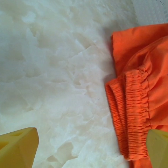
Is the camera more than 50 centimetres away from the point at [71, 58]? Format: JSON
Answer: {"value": false}
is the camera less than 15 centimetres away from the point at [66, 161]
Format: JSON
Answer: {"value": false}
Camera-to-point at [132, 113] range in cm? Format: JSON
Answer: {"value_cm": 23.7}
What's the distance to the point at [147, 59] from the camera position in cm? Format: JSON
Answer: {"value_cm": 24.5}
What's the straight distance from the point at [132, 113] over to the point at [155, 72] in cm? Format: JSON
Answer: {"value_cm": 8.3}
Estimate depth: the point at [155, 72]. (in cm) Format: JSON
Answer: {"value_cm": 23.7}
